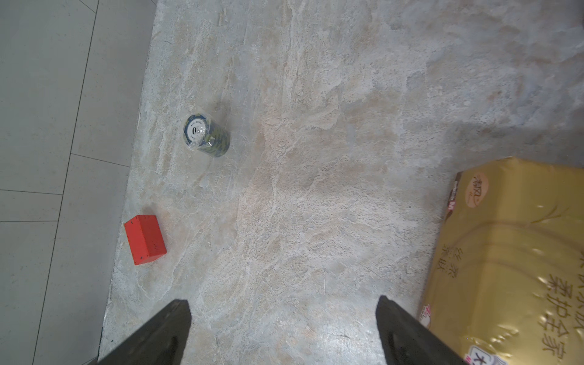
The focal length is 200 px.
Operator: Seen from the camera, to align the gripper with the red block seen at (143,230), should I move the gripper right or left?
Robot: Left.
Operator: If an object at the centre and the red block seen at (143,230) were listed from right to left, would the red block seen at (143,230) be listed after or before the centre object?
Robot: After.
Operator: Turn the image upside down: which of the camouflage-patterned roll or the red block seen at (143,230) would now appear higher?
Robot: The red block.
